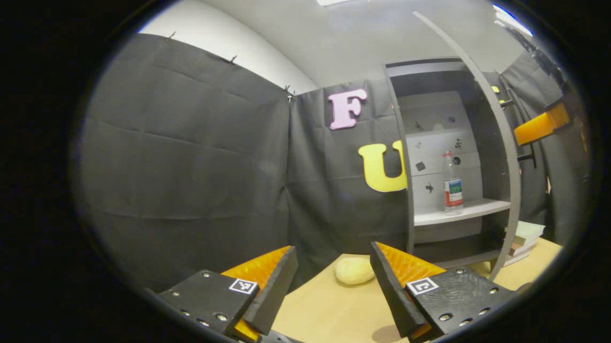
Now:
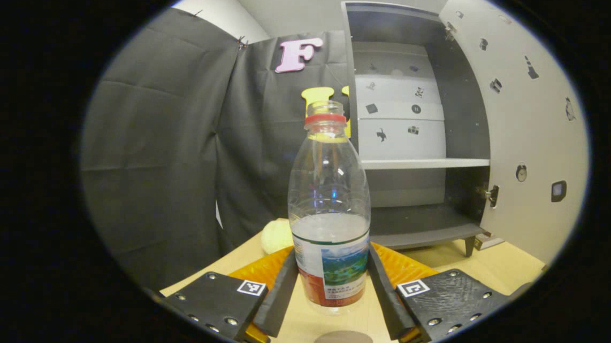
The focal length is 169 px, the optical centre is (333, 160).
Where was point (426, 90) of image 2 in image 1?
[464, 139]
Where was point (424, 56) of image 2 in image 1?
[459, 103]
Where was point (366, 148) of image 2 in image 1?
[418, 201]
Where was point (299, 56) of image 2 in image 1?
[349, 111]
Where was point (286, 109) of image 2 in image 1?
[346, 165]
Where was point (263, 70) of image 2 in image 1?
[319, 127]
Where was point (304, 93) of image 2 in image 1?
[360, 150]
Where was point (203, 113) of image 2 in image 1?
[271, 169]
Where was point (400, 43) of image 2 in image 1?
[436, 93]
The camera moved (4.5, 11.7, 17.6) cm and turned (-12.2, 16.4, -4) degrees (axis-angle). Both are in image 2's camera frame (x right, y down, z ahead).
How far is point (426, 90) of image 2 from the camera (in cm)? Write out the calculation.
In image 1: (464, 139)
Lens distortion: too large to triangulate
Depth by eye ≈ 59.2 cm
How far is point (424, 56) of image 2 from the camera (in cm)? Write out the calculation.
In image 1: (459, 103)
Lens distortion: too large to triangulate
Depth by eye ≈ 59.3 cm
